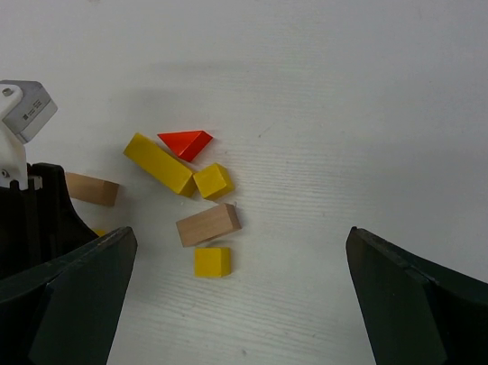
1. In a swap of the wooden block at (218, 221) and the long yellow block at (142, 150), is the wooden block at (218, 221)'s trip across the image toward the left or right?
left
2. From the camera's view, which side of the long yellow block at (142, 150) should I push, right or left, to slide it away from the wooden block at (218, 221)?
right
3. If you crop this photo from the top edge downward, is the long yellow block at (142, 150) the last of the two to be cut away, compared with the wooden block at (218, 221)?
no
